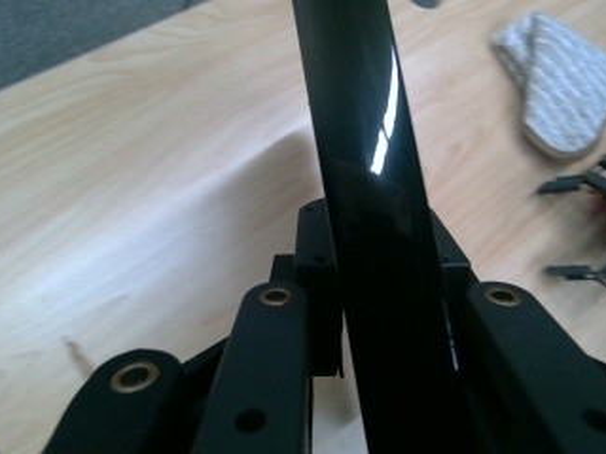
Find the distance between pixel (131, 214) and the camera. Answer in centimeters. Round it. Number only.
35
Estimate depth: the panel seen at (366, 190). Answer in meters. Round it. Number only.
0.07
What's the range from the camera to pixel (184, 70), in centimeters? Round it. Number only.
38
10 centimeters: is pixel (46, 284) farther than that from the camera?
Yep
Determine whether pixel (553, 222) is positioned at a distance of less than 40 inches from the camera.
Yep
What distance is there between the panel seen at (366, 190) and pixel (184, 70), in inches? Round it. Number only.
14
